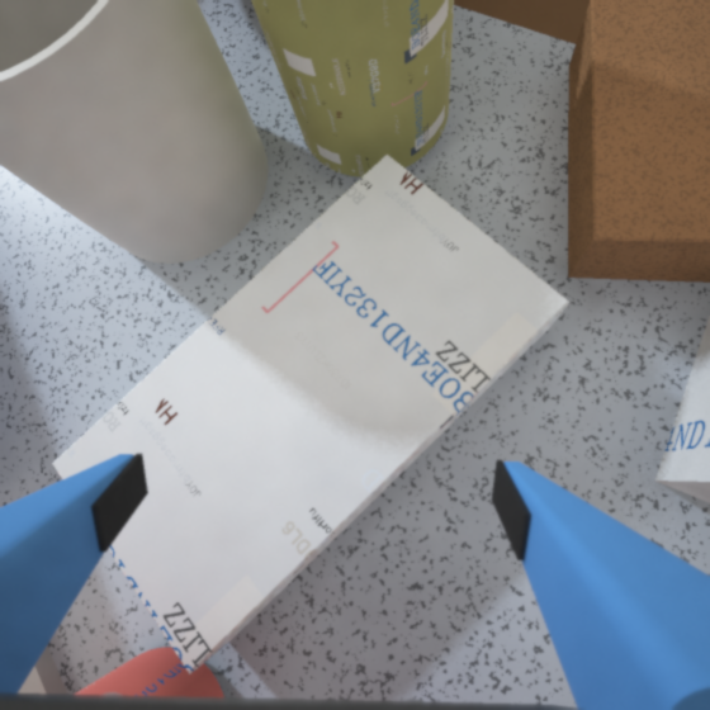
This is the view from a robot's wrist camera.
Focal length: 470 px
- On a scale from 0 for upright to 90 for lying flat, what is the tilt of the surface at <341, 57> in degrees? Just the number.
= 0
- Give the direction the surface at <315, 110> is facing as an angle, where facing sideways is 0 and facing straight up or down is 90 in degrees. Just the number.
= 0
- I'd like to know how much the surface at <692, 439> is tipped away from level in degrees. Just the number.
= 90
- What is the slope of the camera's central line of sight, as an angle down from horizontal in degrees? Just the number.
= 73
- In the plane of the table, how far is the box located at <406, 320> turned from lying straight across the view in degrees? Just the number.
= 43
